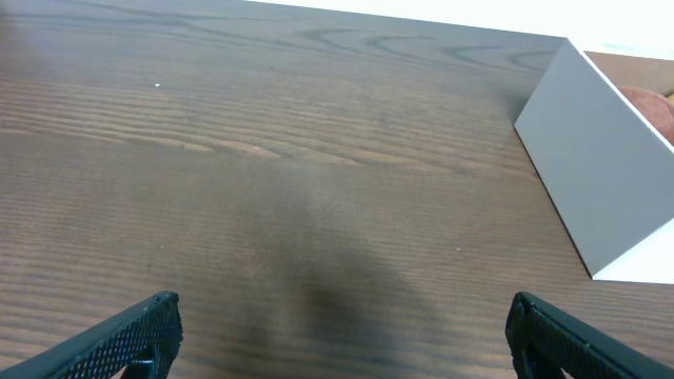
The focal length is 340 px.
1. how do i move the hand so it points straight at the brown plush toy at 654,105, left/right and up/down
I need it in centimetres. A rough figure will do. Return JSON. Use signs: + is right and down.
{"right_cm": 23, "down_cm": -2}
2. How far into the scene is the brown plush toy at 654,105, counting from the camera, in centimetres? A rough figure will do. Return JSON.
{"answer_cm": 25}
